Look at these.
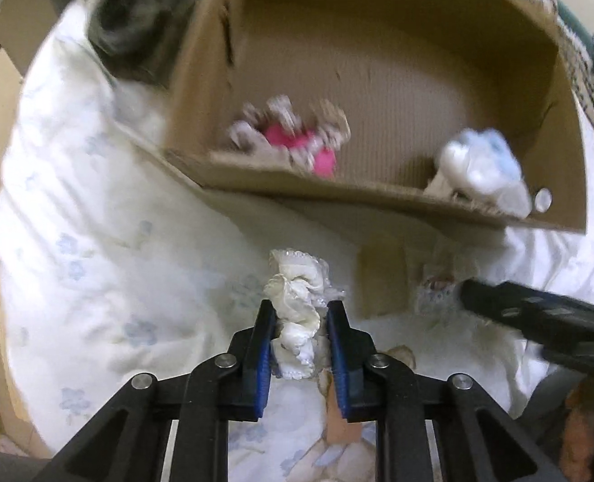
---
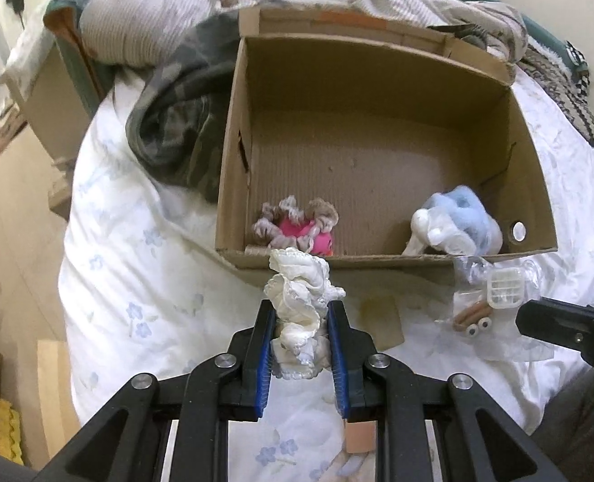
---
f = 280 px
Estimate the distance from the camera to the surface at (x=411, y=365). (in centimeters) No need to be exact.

21

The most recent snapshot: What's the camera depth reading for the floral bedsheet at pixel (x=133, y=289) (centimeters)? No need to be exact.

22

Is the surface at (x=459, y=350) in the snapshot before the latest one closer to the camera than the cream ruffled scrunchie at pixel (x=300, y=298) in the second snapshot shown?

no

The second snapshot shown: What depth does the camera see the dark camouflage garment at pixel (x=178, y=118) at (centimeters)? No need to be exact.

26

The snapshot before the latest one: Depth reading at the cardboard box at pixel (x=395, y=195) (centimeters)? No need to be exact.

10

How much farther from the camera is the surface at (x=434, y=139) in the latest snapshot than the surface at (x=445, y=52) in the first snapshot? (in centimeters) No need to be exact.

9

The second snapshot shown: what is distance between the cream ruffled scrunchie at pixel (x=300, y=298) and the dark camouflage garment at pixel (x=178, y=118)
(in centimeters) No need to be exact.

25

